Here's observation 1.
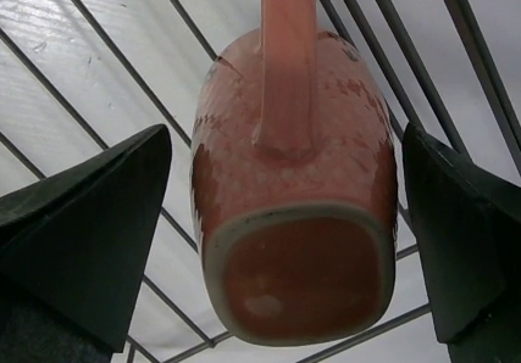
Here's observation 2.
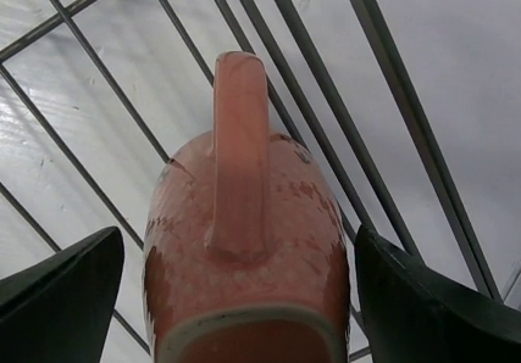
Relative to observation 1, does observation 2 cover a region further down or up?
up

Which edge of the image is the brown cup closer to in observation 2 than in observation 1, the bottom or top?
bottom

